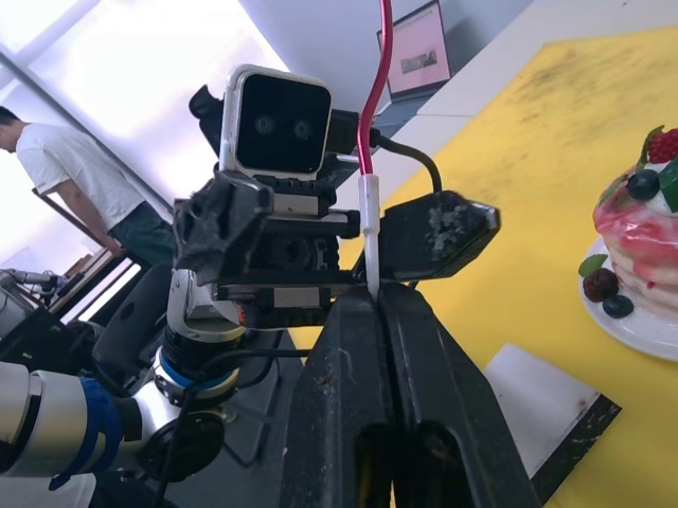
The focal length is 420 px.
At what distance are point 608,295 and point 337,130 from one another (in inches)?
7.17

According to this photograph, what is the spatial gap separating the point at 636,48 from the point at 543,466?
0.448 metres

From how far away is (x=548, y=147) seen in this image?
0.407 metres

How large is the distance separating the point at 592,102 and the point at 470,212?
0.411m

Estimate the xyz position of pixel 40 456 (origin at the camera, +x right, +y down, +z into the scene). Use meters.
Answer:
(-0.179, 0.125, 0.247)

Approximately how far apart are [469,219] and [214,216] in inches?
2.69

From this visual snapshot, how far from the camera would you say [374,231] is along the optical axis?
0.312ft

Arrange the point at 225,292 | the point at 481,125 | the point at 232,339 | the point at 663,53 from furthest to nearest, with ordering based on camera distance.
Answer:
the point at 481,125
the point at 663,53
the point at 232,339
the point at 225,292

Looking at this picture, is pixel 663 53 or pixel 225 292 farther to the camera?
pixel 663 53

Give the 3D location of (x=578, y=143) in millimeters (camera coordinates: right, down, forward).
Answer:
(225, -99, 382)

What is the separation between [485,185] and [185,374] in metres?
0.335

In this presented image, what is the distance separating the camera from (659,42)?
41.4 cm

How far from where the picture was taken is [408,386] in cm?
6.3

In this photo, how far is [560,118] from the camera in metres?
0.430

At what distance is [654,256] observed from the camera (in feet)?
0.634

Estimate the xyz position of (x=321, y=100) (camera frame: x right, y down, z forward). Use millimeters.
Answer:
(-7, -66, 183)

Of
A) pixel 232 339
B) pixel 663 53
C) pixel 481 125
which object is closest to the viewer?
pixel 232 339

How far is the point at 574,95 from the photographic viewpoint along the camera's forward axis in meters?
0.443

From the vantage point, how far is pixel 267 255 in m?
0.169

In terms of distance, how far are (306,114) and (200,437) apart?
265 millimetres

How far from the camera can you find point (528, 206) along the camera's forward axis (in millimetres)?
364

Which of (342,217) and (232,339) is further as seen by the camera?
(232,339)

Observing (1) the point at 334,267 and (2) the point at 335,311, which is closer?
(2) the point at 335,311
